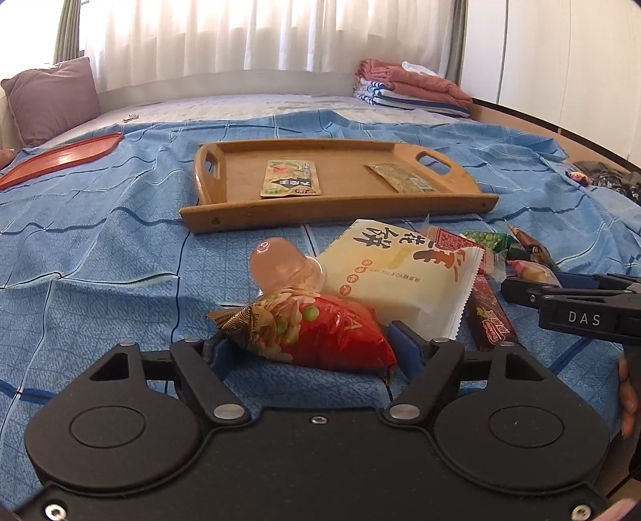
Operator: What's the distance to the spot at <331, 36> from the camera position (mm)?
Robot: Around 1332 millimeters.
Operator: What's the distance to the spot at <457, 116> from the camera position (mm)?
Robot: Around 1346 millimeters.
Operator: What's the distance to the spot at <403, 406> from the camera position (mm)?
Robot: Around 62 millimeters.
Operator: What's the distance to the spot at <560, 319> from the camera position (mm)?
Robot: Around 136 millimeters.
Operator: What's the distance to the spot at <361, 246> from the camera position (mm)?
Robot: Around 207 millimeters.
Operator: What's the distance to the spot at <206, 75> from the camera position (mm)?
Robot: Around 1334 millimeters.
